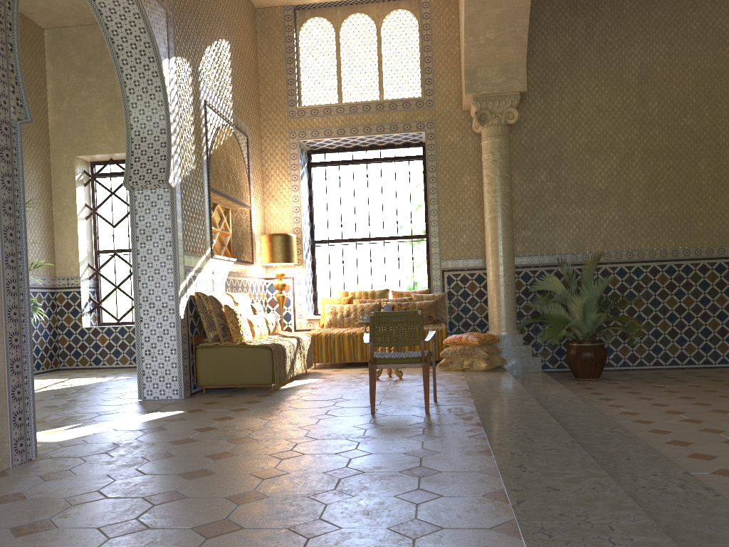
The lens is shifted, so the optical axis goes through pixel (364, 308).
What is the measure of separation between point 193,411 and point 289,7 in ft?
32.7

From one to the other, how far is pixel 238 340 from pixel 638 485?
629cm

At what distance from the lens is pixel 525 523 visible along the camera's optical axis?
3.70 meters

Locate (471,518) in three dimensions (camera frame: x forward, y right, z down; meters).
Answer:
(3.81, 0.65, 1.27)

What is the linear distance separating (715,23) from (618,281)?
5652 mm

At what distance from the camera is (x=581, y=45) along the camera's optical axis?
1335cm

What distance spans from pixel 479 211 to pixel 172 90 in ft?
22.8

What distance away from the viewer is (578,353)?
11965 millimetres

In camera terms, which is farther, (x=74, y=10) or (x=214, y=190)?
(x=74, y=10)

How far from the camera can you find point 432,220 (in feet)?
45.2

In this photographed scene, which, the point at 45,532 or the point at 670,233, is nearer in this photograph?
the point at 45,532

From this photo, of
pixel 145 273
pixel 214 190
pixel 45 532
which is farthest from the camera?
pixel 214 190

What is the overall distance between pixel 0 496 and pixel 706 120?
14.0m

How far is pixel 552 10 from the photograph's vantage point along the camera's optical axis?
13.4m

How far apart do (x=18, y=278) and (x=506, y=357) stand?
9.13 metres

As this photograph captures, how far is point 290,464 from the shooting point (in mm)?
5295

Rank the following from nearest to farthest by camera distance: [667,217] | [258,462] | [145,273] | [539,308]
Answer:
[258,462]
[145,273]
[539,308]
[667,217]

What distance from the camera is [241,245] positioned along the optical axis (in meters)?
12.9

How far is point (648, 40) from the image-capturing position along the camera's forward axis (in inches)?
519

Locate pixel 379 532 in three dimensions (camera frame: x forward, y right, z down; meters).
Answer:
(3.65, 0.09, 1.29)

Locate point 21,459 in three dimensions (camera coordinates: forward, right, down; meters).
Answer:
(5.67, -3.09, 1.36)

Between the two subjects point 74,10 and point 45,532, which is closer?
point 45,532

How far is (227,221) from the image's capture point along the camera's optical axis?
41.2ft
